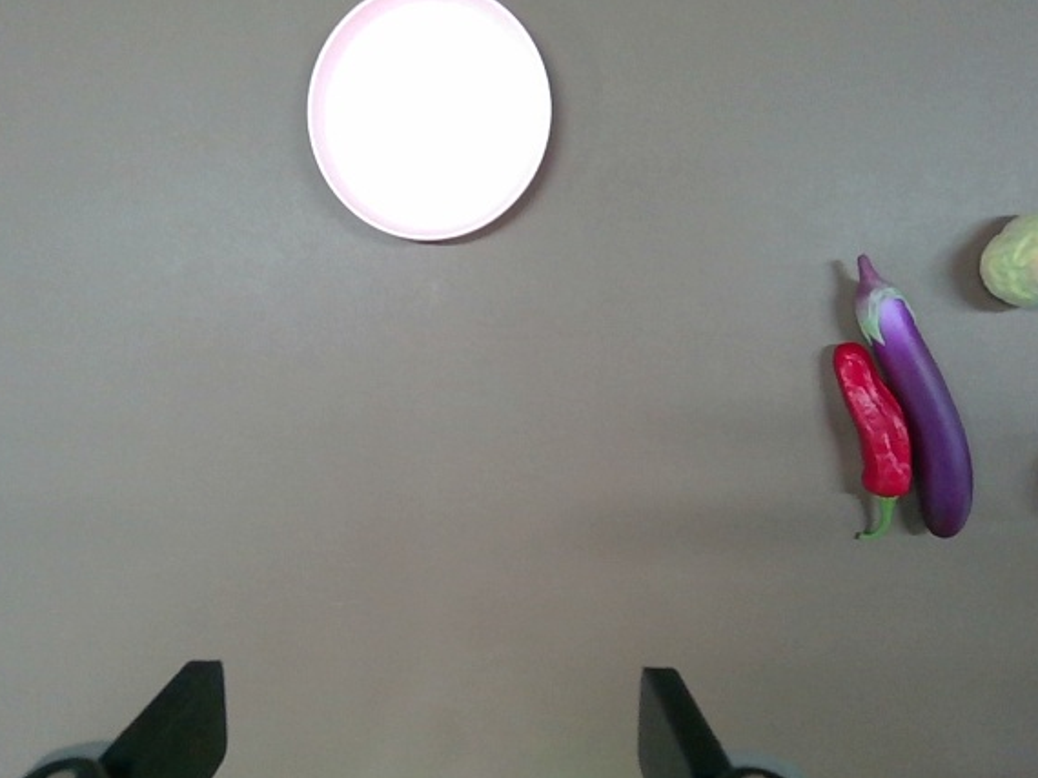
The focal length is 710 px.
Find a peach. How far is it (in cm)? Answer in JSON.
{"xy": [1022, 257], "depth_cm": 53.1}
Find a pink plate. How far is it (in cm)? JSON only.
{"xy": [430, 115], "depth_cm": 58.3}
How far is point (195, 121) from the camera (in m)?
0.60
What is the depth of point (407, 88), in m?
0.58
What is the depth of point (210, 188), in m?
0.61
